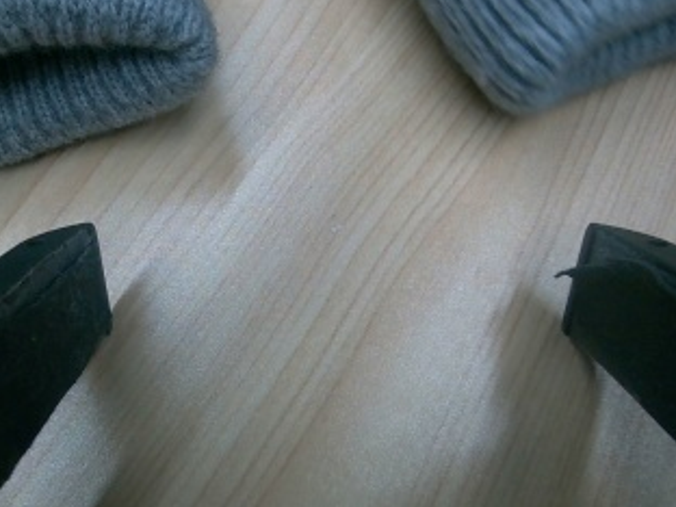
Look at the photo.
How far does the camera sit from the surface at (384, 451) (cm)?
About 8.7 centimeters
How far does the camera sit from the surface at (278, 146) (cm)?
About 11.0 centimeters
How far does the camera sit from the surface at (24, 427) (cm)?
About 5.9 centimeters
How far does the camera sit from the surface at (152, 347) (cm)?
About 9.1 centimeters
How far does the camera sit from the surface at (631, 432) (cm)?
About 9.2 centimeters
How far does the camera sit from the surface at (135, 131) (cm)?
About 10.9 centimeters
